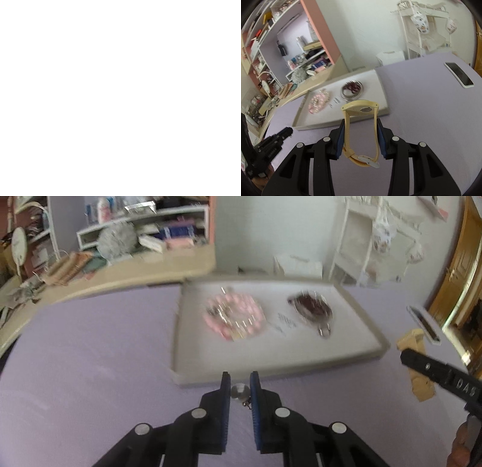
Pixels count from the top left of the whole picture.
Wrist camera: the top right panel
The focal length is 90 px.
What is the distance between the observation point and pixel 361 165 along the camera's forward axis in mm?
93

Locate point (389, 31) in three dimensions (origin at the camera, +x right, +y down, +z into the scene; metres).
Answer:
(0.234, -0.558, 0.610)

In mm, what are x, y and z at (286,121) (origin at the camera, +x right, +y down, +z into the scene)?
(-337, 108, 309)

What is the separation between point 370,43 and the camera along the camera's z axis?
696 millimetres

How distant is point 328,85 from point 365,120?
225 mm

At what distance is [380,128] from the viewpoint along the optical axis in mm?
94

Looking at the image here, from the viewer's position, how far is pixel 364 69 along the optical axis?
320 millimetres

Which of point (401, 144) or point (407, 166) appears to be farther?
point (401, 144)

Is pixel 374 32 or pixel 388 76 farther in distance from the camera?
pixel 374 32

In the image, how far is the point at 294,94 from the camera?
1.670 ft

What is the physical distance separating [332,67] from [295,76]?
12.25 inches

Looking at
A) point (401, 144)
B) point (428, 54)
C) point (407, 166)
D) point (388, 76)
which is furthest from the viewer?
point (428, 54)

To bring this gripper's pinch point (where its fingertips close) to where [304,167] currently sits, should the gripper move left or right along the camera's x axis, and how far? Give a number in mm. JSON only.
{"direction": "left", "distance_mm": 45}

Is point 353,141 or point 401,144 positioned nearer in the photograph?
point 401,144

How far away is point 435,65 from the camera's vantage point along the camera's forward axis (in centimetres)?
24.7

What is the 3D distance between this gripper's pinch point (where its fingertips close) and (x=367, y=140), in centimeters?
6.2

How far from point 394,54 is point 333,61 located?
1.668ft

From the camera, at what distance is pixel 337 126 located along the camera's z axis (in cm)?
21.4

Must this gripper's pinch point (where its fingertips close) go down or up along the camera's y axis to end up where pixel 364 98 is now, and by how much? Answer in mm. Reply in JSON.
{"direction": "up", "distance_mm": 35}

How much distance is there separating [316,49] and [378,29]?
0.514m

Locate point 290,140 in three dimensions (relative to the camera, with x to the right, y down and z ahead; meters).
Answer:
(-0.247, 0.148, 0.226)

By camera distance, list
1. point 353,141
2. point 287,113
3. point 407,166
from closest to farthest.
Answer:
1. point 407,166
2. point 353,141
3. point 287,113

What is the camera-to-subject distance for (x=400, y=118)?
177 mm

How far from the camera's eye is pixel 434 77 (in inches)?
8.36

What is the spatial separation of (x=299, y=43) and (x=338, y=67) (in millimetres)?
456

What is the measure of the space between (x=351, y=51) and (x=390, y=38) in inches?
14.42

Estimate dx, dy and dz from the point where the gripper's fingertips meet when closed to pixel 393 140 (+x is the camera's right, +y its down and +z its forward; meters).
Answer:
(0.028, 0.002, -0.056)
